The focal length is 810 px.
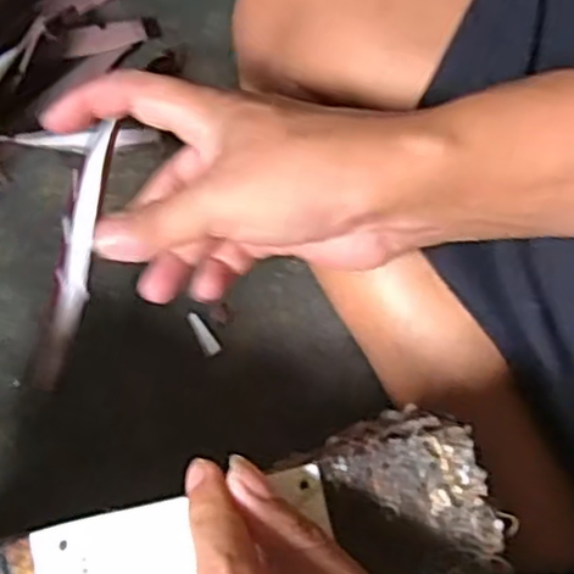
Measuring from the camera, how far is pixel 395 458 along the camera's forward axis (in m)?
0.295

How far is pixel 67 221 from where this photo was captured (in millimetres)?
407

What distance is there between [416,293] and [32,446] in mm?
223

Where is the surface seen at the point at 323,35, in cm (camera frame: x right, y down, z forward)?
(1.5, -11.7, 38.9)

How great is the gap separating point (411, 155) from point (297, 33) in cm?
12.9

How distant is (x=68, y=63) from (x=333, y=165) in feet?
0.839

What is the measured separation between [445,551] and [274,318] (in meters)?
0.217

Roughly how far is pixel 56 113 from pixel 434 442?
22.1cm

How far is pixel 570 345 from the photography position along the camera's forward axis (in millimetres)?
378

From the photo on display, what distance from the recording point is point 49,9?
0.498 metres

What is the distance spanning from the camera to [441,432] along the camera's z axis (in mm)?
302

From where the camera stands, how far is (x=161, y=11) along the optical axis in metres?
0.524

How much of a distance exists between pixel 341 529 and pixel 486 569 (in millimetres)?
51

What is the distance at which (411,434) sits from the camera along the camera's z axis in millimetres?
304

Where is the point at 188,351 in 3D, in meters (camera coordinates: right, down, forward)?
(-0.059, 0.038, 0.470)

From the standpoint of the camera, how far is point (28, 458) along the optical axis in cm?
43.2

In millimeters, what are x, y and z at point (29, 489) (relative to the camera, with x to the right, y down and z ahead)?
(-141, 111, 426)

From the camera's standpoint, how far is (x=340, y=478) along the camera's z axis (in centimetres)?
29.0
